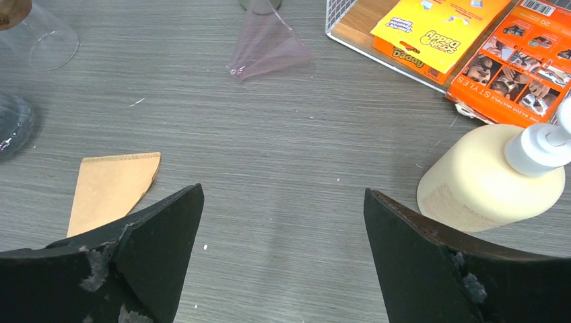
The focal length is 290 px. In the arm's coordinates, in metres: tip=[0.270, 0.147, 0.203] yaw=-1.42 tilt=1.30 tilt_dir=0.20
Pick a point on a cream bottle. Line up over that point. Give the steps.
Cream bottle: pixel (492, 184)
Going straight down, the gripper lands at: (309, 245)
Gap right in the image ≈ 0.143 m
Gap up in the image ≈ 0.026 m
Image right, in the arm's axes = (cos(yaw), sin(yaw)) = (cos(-1.42), sin(-1.42)) = (0.150, -0.989)
Image up, in the arm's axes = (-sin(yaw), cos(yaw)) = (0.989, 0.150)
Move = gap right × image right + gap up × image up = 0.143 × (0.150, -0.989) + 0.026 × (0.989, 0.150) = (0.047, -0.138) m
New position = tip + move = (0.270, 0.147) + (0.047, -0.138) = (0.317, 0.009) m
Distance to move = √(0.047² + (-0.138)²) = 0.146 m
Lined up to begin with (within 0.02 m)? 0.146 ≥ 0.02, so no
